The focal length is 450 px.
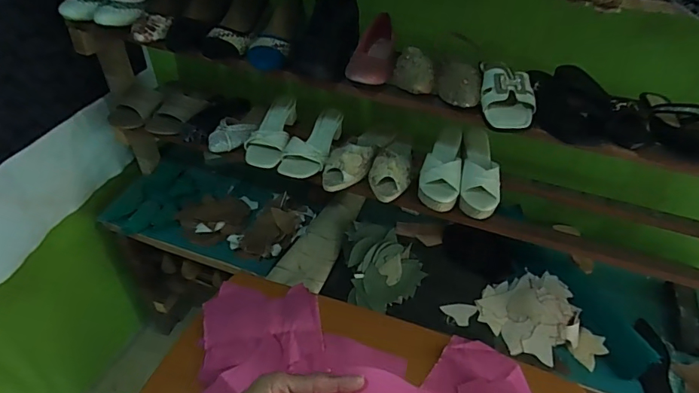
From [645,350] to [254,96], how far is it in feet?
3.688

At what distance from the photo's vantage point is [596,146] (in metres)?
0.730

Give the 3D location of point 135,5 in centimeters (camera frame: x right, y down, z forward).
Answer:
(-42.7, -38.2, 89.1)

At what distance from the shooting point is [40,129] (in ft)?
3.310

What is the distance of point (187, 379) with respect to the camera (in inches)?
30.55

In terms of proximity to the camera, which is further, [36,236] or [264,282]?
[36,236]

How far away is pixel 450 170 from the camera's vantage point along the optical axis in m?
0.916

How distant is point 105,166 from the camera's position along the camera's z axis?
122.6 cm

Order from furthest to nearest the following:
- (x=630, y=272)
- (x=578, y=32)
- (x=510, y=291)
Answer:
(x=630, y=272) → (x=510, y=291) → (x=578, y=32)

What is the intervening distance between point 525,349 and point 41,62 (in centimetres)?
122.9

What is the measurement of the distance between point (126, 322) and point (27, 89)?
811mm

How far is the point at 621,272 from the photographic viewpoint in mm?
1147

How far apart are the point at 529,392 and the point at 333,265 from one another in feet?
1.590

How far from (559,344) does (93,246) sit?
3.981 ft

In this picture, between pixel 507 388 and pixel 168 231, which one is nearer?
pixel 507 388

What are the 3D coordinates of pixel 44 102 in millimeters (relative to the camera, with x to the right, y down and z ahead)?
(-689, -214, 1008)

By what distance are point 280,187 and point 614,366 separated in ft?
3.005

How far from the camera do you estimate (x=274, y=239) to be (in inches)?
43.77

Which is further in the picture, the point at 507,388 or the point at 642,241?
the point at 642,241

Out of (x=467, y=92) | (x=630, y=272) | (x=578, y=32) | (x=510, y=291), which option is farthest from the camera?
(x=630, y=272)

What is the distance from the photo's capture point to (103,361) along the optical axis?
1.421m

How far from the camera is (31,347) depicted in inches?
45.91

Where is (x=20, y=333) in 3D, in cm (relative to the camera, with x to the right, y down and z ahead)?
(-82.8, 34.6, 112.3)
